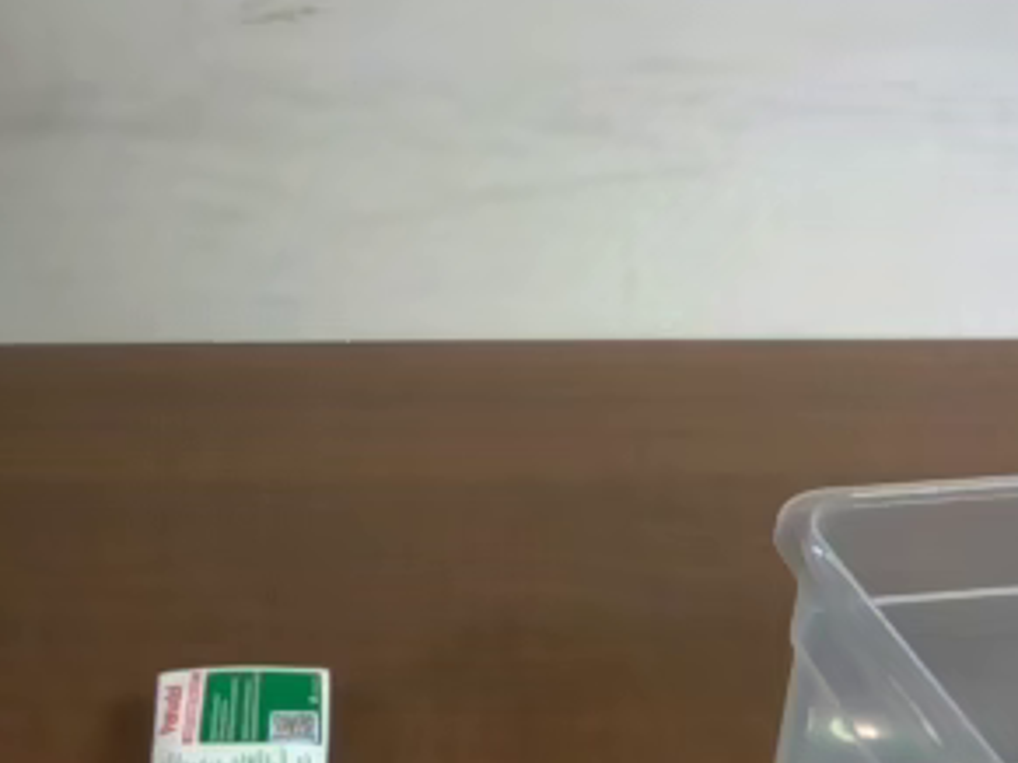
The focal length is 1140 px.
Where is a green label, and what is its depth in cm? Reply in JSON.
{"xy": [260, 701], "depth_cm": 32.2}
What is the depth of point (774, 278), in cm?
60.7
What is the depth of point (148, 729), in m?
0.358
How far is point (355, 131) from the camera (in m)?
0.568
